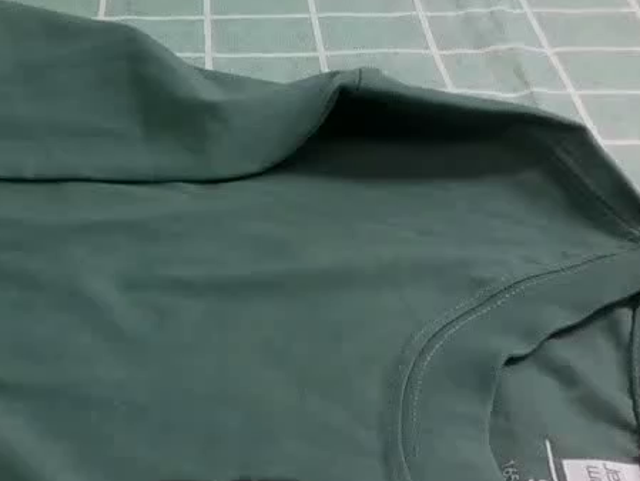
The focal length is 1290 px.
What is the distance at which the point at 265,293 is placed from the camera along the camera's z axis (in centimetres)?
40.4

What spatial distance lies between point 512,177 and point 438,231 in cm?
4.3

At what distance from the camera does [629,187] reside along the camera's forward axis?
1.438ft

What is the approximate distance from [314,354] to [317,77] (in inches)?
5.28

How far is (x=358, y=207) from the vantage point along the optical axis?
448mm

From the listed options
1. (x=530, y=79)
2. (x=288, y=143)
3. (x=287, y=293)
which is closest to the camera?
(x=287, y=293)

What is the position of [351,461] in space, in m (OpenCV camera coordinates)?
(0.008, 0.058, 0.341)

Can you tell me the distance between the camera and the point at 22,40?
20.25 inches

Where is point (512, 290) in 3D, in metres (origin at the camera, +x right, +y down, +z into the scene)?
(0.059, 0.015, 0.407)

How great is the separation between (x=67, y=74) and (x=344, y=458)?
0.729ft

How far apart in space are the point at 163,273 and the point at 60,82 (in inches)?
4.78

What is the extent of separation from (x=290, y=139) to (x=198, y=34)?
12.3cm

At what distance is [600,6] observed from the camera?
0.605 meters

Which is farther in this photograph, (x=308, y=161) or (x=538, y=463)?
(x=308, y=161)

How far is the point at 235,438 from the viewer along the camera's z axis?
34.7 cm

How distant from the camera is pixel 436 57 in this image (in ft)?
1.815

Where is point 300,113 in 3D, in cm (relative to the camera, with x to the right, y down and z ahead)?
(-0.7, -4.5, 46.4)

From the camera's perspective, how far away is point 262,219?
43.9cm

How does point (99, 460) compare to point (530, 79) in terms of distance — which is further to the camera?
point (530, 79)

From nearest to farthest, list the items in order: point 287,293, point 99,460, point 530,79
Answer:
point 99,460 < point 287,293 < point 530,79

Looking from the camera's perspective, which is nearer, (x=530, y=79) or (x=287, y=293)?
(x=287, y=293)

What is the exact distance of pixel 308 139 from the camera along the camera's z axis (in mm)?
473
